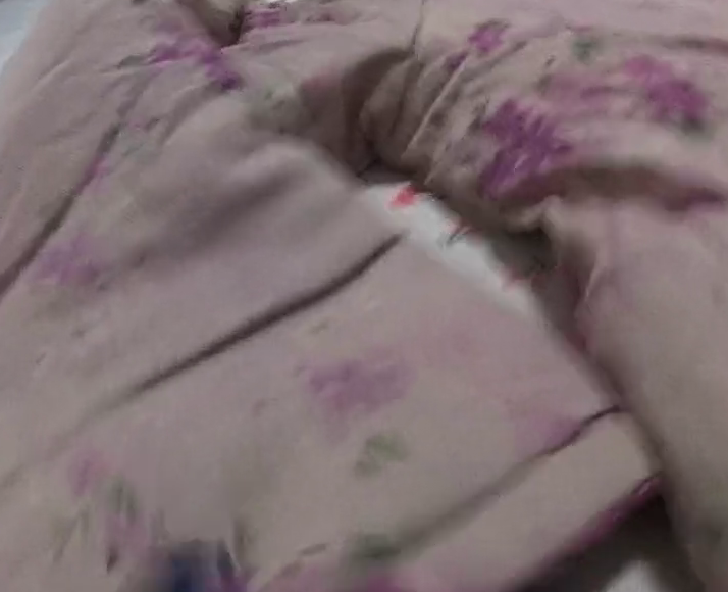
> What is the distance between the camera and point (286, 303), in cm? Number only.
14.2
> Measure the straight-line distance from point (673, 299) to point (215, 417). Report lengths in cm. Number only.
9.7
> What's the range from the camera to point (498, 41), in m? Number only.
0.191
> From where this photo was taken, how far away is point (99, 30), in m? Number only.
0.194
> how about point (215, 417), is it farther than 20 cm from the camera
no
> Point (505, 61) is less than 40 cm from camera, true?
yes
